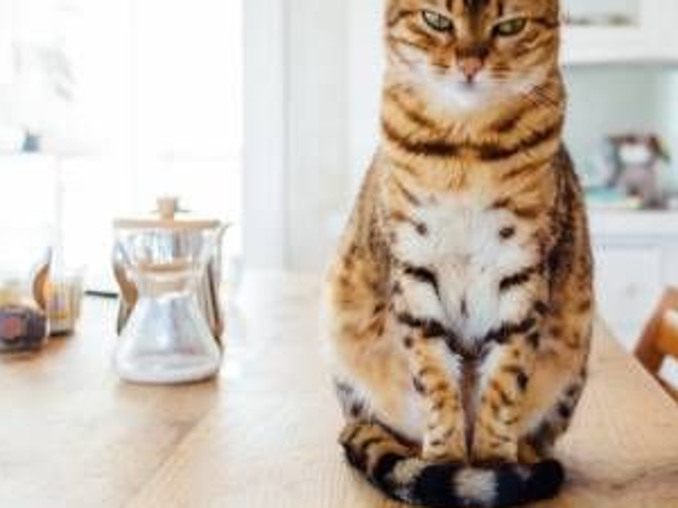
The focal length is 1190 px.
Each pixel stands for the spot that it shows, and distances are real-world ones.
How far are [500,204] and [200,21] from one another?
5911mm

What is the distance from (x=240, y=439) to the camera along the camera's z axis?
102 cm

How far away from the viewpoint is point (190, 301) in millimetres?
1303

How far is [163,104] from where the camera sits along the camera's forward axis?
6531mm

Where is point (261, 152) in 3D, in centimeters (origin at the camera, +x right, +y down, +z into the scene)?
(-20, -27, 312)

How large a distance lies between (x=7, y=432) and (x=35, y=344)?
0.41 meters

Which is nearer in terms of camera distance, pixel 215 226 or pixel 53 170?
pixel 215 226

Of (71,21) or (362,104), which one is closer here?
(362,104)

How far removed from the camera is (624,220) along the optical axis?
9.06 ft

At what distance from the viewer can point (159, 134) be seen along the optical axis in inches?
257

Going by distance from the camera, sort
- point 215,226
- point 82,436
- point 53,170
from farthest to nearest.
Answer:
point 53,170, point 215,226, point 82,436

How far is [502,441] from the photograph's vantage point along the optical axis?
0.82m

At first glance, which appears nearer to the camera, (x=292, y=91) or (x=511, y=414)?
(x=511, y=414)

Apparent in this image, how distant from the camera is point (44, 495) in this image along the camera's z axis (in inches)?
34.0

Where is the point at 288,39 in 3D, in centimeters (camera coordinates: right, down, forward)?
(-13, -56, 309)

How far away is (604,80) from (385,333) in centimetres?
253

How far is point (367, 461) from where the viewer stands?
0.86 metres

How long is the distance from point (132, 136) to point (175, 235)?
514 cm

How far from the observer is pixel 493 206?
787 millimetres

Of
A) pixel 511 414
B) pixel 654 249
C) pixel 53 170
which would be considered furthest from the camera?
pixel 53 170

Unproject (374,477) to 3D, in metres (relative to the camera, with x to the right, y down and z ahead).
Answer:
(0.03, 0.16, 0.84)

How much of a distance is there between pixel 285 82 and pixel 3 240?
168 centimetres

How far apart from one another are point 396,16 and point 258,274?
1545 millimetres
